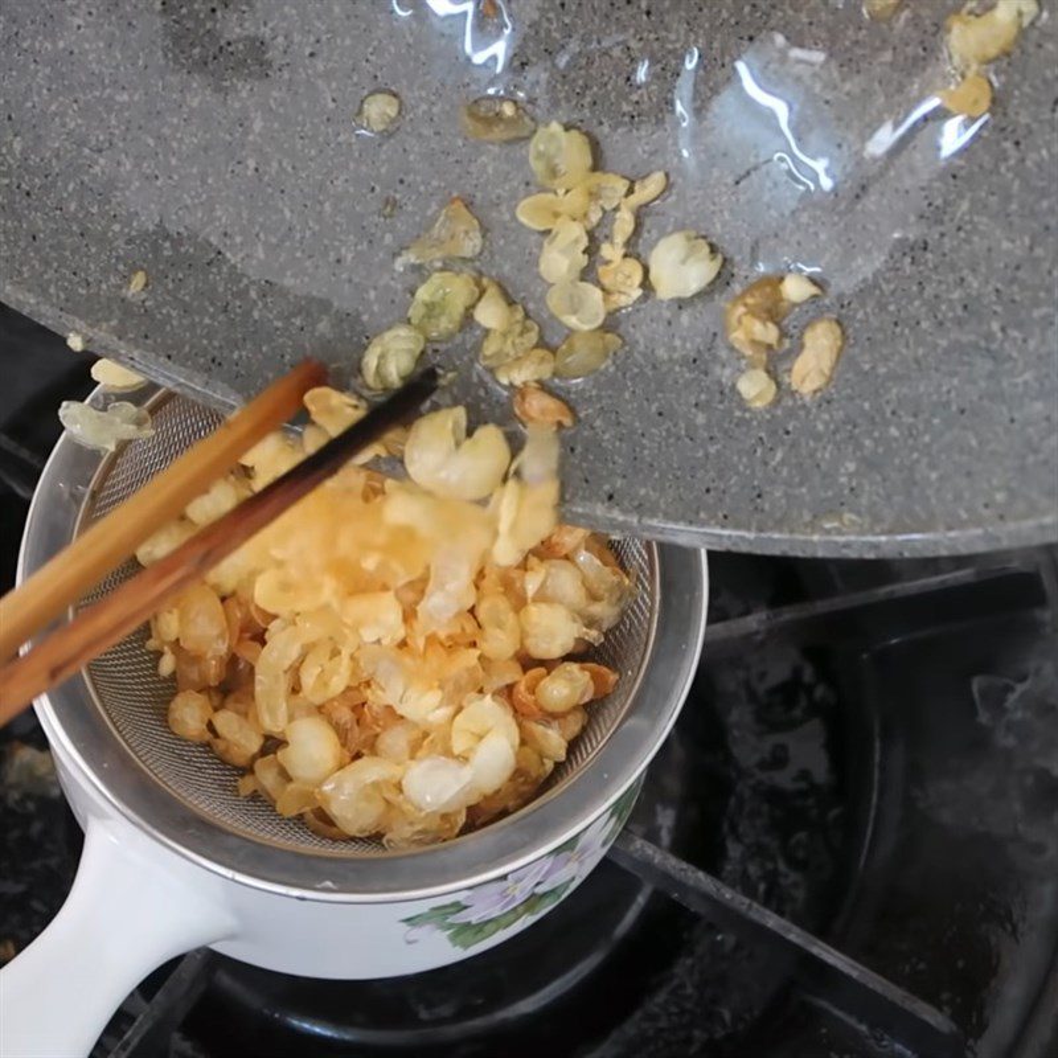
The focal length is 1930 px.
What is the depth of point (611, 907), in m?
0.456
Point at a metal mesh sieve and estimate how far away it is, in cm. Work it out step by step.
Pixel: (195, 761)
Edges: (99, 657), (627, 705)
Apparent span = sqrt((627 - 99)^2 + (705 - 657)^2) = 530 px
Actual span: about 11.1 cm
Depth = focal length * actual span / apparent span = 1930 * 11.1 / 530 = 40.4 cm
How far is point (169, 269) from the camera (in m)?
0.381
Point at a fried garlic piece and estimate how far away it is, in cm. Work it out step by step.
Pixel: (455, 455)
Edges: (407, 441), (505, 471)
Apparent span = sqrt((505 - 407)^2 + (471 - 441)^2) = 102 px
Actual span: about 1.9 cm
Depth = focal length * actual span / apparent span = 1930 * 1.9 / 102 = 36.0 cm
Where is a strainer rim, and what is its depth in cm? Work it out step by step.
Pixel: (372, 870)
Edges: (49, 738), (652, 754)
Apparent span = sqrt((652 - 49)^2 + (754 - 738)^2) = 603 px
Actual span: about 11.9 cm
Depth = focal length * actual span / apparent span = 1930 * 11.9 / 603 = 38.1 cm
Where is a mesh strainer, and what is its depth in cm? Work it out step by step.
Pixel: (249, 825)
Edges: (53, 693), (651, 751)
Apparent span = sqrt((651 - 53)^2 + (751 - 693)^2) = 601 px
Actual span: about 12.2 cm
Depth = focal length * actual span / apparent span = 1930 * 12.2 / 601 = 39.2 cm
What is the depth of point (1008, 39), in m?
0.344
